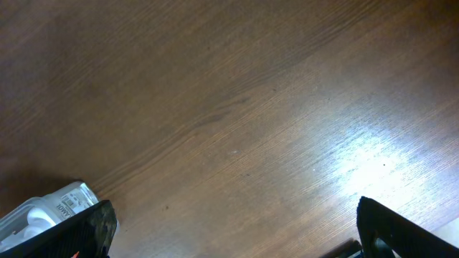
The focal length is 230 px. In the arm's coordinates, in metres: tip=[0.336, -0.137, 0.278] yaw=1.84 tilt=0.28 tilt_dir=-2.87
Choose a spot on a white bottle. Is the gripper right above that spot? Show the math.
White bottle: at (44, 211)
Going straight down, the gripper lands at: (229, 124)
Offset right in the image ~ -0.242 m
Offset up in the image ~ -0.104 m
Image right, in the arm's axes = (cos(yaw), sin(yaw)) = (cos(1.84), sin(1.84)) = (-0.266, 0.964)
Image up, in the arm's axes = (-sin(yaw), cos(yaw)) = (-0.964, -0.266)
Move = offset right * image right + offset up * image up = -0.242 * (-0.266, 0.964) + (-0.104) * (-0.964, -0.266) = (0.165, -0.206) m
New position = tip + move = (0.336, -0.137) + (0.165, -0.206) = (0.501, -0.343) m
Distance to move = sqrt(0.165**2 + (-0.206)**2) = 0.264 m
Lined up (within 0.02 m)? 0.264 >= 0.02, so no
